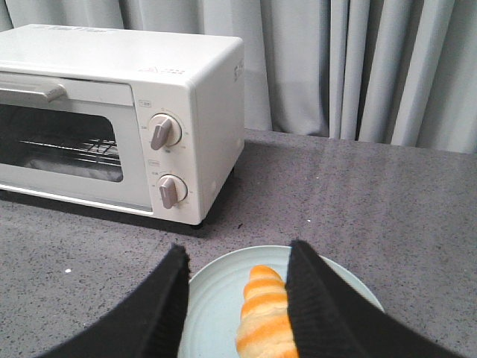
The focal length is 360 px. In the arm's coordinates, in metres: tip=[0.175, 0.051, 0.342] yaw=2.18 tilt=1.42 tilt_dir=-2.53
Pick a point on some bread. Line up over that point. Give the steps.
Bread: at (262, 314)
Going straight down, the gripper lands: below the picture
Gap right in the picture ≈ 0.012 m
Gap up in the picture ≈ 0.132 m
Picture right, in the arm's axes = (cos(yaw), sin(yaw)) = (cos(2.18), sin(2.18)) = (-0.572, 0.820)
Picture up, in the arm's axes = (-sin(yaw), cos(yaw)) = (-0.820, -0.572)
Move = gap right × picture right + gap up × picture up = 0.012 × (-0.572, 0.820) + 0.132 × (-0.820, -0.572) = (-0.115, -0.066) m
Target = tip + move = (0.175, 0.051) + (-0.115, -0.066) = (0.060, -0.015) m
Length of the move = √((-0.115)² + (-0.066)²) = 0.133 m
Lined up to begin with (within 0.02 m)? 0.133 ≥ 0.02, so no
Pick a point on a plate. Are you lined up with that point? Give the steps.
Plate: at (217, 314)
Going straight down, the gripper lands: below the picture
Gap right in the picture ≈ -0.030 m
Gap up in the picture ≈ 0.163 m
Picture right, in the arm's axes = (cos(yaw), sin(yaw)) = (cos(2.18), sin(2.18)) = (-0.572, 0.820)
Picture up, in the arm's axes = (-sin(yaw), cos(yaw)) = (-0.820, -0.572)
Move = gap right × picture right + gap up × picture up = -0.030 × (-0.572, 0.820) + 0.163 × (-0.820, -0.572) = (-0.117, -0.118) m
Target = tip + move = (0.175, 0.051) + (-0.117, -0.118) = (0.058, -0.067) m
Length of the move = √((-0.117)² + (-0.118)²) = 0.166 m
Lined up (within 0.02 m)? 0.166 ≥ 0.02, so no
